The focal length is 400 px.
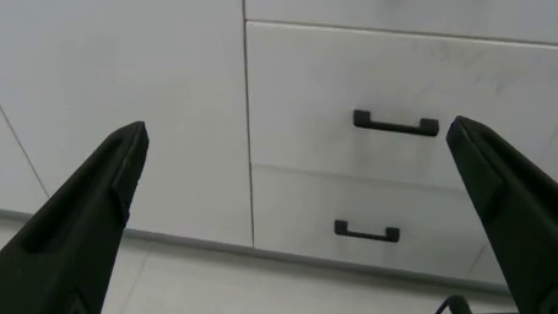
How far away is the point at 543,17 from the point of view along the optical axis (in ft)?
1.278

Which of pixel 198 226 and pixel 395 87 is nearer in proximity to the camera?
pixel 395 87

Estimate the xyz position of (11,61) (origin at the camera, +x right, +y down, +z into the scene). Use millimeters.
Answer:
(-353, -126, 526)

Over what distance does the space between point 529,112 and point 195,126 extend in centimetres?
40.2

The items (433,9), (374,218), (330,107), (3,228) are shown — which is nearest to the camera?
(433,9)

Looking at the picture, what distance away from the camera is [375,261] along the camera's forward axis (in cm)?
66.2

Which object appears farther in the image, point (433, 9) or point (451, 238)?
point (451, 238)

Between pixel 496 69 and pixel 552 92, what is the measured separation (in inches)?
2.71

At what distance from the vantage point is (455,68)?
1.419 feet

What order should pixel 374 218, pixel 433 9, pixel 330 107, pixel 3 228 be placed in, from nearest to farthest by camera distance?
1. pixel 433 9
2. pixel 330 107
3. pixel 374 218
4. pixel 3 228

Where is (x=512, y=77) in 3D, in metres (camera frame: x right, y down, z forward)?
(0.248, -0.084, 0.430)

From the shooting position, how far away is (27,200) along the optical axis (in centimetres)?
72.4

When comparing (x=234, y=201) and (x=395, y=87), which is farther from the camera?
(x=234, y=201)

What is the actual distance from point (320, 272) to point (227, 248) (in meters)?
0.182

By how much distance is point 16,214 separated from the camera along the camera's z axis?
0.797m

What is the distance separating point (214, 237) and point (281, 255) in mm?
143

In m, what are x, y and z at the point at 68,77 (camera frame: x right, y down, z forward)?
(-0.277, -0.104, 0.526)

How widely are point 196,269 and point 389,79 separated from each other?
50.8cm

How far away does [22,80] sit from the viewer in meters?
0.543

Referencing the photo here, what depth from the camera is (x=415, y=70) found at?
44.2 centimetres

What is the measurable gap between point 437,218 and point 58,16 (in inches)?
22.09

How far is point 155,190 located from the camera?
642 mm

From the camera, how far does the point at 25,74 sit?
534mm
